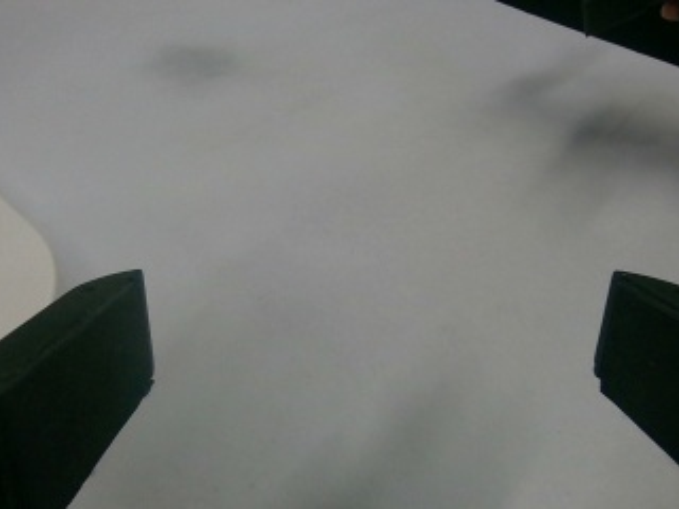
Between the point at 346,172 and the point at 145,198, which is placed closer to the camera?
the point at 145,198

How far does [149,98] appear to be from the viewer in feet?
0.91

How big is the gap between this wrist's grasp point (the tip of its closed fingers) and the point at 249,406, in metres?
0.08

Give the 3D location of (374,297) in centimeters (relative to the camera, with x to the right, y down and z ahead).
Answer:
(1.5, 1.9, 20.2)

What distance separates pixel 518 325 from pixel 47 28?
0.36m

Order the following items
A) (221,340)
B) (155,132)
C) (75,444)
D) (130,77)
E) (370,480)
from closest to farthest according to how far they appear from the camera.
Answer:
(75,444), (370,480), (221,340), (155,132), (130,77)

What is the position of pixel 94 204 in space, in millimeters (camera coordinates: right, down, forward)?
(-114, -23, 212)

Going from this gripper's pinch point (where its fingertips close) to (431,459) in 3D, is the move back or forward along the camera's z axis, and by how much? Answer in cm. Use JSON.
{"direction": "forward", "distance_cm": 4.4}

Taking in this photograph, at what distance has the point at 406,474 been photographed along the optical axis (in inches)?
6.02

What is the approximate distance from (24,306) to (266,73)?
23.9 cm

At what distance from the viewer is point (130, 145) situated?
24.6cm

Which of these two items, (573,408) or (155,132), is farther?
(155,132)

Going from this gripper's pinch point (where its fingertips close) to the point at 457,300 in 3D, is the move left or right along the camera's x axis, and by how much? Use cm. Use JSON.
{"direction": "right", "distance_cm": 4.6}

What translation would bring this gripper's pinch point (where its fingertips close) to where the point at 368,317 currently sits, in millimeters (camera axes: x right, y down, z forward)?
(4, 19, 81)

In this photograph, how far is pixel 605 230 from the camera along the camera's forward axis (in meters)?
0.26

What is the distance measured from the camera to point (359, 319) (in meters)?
0.19

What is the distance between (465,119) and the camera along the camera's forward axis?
0.32 metres

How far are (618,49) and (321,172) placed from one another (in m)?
0.41

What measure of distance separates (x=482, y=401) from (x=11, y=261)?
0.17 metres

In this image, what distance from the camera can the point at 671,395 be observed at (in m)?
0.07

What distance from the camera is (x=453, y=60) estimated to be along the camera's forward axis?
1.283 feet

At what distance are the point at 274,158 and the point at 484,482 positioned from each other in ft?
0.62

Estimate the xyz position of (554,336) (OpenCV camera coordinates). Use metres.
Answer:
(0.095, 0.036, 0.204)

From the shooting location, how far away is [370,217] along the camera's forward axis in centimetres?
23.8

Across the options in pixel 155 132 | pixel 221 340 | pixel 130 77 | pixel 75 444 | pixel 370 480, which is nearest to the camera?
pixel 75 444

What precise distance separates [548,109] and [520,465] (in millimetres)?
287

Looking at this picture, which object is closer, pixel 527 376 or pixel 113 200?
pixel 527 376
